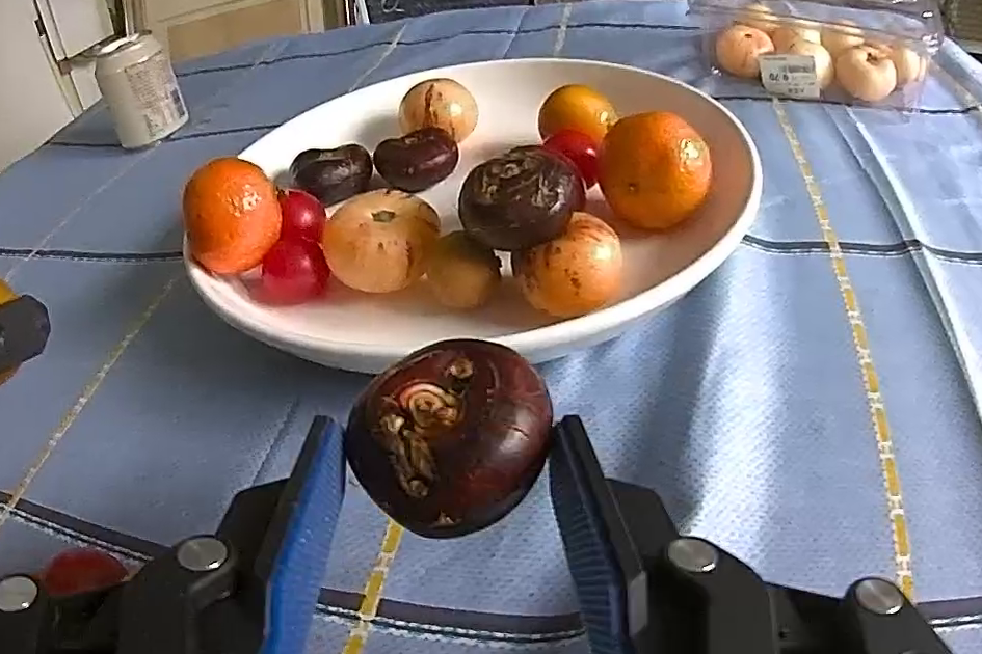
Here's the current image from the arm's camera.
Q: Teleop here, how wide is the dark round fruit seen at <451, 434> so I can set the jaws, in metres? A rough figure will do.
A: Roughly 0.04 metres.
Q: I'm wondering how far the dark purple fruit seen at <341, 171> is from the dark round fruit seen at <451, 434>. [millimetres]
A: Roughly 223 millimetres.
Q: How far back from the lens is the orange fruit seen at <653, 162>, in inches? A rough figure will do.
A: Roughly 9 inches.
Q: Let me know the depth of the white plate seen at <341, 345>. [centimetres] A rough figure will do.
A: Roughly 19 centimetres.
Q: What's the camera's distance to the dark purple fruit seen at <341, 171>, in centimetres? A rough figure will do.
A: Roughly 31 centimetres.
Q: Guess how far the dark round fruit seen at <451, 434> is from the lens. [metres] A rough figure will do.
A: Roughly 0.11 metres.
